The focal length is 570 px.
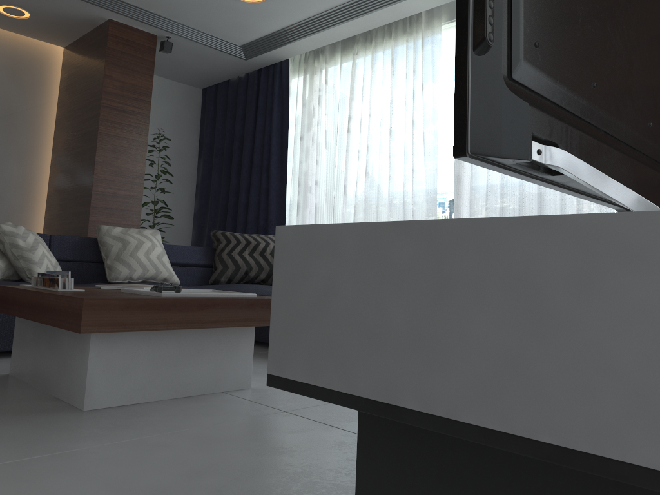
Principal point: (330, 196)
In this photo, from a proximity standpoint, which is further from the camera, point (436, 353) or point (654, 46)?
point (654, 46)

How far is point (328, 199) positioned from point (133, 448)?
3870mm

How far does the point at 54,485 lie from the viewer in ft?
3.74

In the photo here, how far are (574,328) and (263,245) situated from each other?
4.07 m

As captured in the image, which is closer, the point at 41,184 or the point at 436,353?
the point at 436,353

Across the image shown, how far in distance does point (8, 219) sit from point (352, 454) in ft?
16.4

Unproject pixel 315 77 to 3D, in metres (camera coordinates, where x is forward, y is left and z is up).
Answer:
(5.51, 0.14, 1.16)

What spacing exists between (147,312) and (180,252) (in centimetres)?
255

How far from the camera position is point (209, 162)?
21.5 feet

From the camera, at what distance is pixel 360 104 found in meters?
5.11

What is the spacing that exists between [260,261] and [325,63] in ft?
6.89

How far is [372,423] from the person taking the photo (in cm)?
81

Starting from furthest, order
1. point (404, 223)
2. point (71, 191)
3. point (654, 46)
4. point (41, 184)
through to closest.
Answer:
point (41, 184) → point (71, 191) → point (654, 46) → point (404, 223)

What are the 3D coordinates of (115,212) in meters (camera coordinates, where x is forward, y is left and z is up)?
(4.89, 1.84, -0.13)

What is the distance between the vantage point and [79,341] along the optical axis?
5.89 ft

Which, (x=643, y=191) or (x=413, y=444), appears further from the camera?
(x=643, y=191)

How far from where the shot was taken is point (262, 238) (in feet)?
14.8

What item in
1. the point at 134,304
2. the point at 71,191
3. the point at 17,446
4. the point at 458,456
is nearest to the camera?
the point at 458,456

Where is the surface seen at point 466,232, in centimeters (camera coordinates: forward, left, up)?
(54, -13, -3)

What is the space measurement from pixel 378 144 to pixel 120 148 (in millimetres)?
2238

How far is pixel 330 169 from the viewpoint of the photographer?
524 centimetres

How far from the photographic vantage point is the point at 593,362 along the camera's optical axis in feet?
1.47

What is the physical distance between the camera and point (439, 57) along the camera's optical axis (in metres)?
4.52
